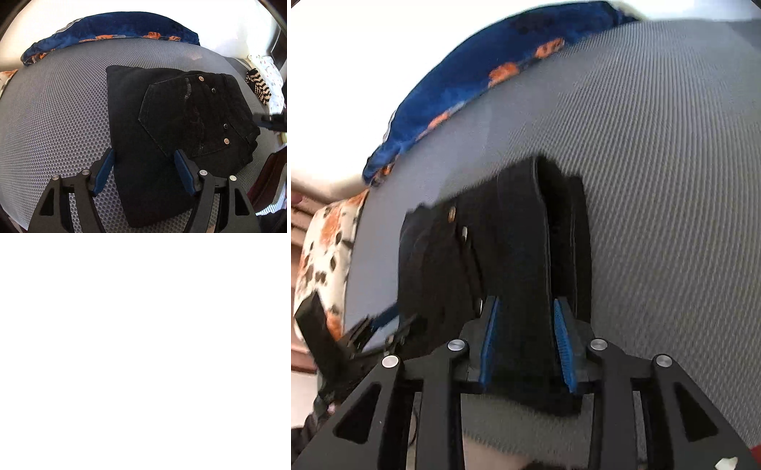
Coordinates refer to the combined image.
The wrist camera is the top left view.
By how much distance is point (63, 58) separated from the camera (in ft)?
0.822

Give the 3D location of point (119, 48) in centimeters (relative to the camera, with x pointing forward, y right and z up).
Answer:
(29.0, -7.5, 23.6)

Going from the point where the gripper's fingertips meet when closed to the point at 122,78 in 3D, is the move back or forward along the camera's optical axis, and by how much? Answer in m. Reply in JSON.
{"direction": "forward", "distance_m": 0.036}

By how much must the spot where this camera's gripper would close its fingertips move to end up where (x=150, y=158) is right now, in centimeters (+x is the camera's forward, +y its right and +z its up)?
(-0.8, 0.8, -0.7)

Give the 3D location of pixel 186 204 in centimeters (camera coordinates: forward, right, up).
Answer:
(10.0, 5.3, -10.0)

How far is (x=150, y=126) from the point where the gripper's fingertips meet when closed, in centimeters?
3.2

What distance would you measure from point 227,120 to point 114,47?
36.6cm

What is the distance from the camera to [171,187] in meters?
0.109

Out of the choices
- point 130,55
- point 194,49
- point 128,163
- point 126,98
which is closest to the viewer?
point 128,163

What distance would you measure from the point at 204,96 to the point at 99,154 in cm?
18.4

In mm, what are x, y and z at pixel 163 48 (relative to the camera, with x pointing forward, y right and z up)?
(320, 71, 256)

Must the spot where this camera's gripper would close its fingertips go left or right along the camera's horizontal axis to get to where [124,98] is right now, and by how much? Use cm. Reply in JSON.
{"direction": "left", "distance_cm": 2.6}

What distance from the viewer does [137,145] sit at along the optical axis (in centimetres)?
12.8

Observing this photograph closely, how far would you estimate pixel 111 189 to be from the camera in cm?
11.7

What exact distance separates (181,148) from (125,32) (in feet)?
1.389

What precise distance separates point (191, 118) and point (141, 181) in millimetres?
105

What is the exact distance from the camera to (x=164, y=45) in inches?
13.21

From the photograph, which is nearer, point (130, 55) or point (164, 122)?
point (164, 122)

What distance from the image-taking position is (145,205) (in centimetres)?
10.0

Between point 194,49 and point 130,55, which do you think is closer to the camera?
point 130,55

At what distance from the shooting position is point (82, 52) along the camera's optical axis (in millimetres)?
268

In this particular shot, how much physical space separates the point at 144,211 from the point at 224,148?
141mm

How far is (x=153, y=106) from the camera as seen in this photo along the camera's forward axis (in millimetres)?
148

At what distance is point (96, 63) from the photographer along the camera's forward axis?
239 millimetres

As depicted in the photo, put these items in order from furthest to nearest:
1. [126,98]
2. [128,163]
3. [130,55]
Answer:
[130,55] → [126,98] → [128,163]

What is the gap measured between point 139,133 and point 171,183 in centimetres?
7.2

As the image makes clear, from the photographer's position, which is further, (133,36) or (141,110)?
(133,36)
